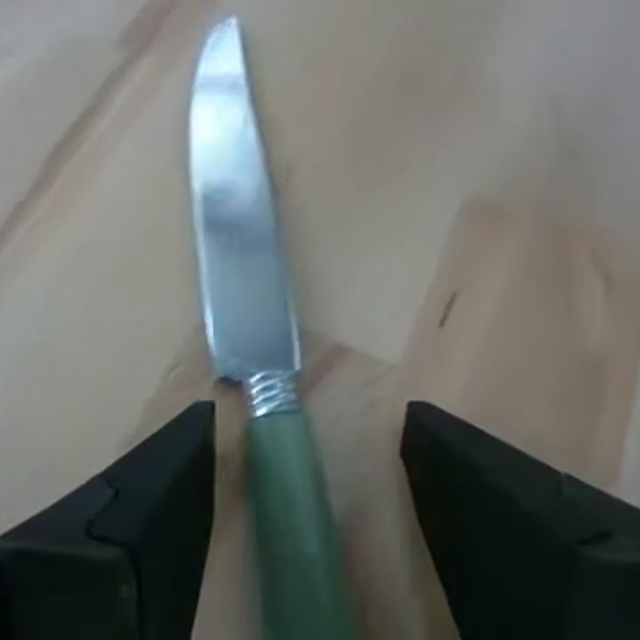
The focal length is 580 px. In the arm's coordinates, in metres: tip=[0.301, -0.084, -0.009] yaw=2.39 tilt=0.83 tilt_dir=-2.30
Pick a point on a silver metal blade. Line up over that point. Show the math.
Silver metal blade: pixel (248, 267)
Where the gripper would land: (313, 426)
Gap right in the image ≈ -0.012 m
Gap up in the image ≈ 0.035 m
Image right, in the arm's axes = (cos(yaw), sin(yaw)) = (cos(2.39), sin(2.39)) = (-0.731, 0.683)
Image up, in the arm's axes = (-sin(yaw), cos(yaw)) = (-0.683, -0.731)
Move = gap right × image right + gap up × image up = -0.012 × (-0.731, 0.683) + 0.035 × (-0.683, -0.731) = (-0.015, -0.034) m
New position = tip + move = (0.301, -0.084) + (-0.015, -0.034) = (0.286, -0.118) m
Length of the move = √((-0.015)² + (-0.034)²) = 0.037 m
Lined up already (within 0.02 m)? 0.037 ≥ 0.02, so no
